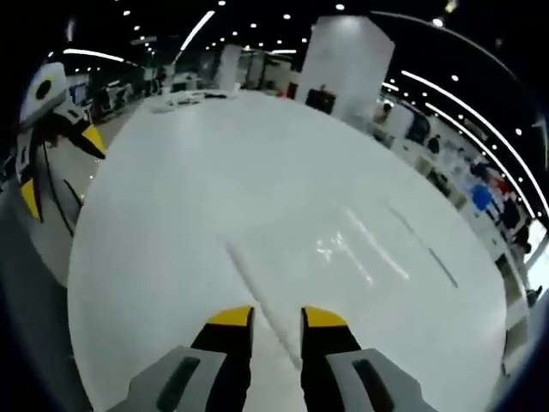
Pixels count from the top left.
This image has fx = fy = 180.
Question: Next: pixel (261, 320) or pixel (400, 186), which is closer to the camera? Return JSON.
Answer: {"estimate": "pixel (261, 320)"}

Question: I'd like to know the distance between pixel (316, 135) and pixel (363, 101). Report lengths in inches. Return JSON.
Answer: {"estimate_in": 91.9}

Question: what depth is pixel (392, 299) at
Report lengths in inches. Return JSON.
Answer: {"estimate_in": 7.4}

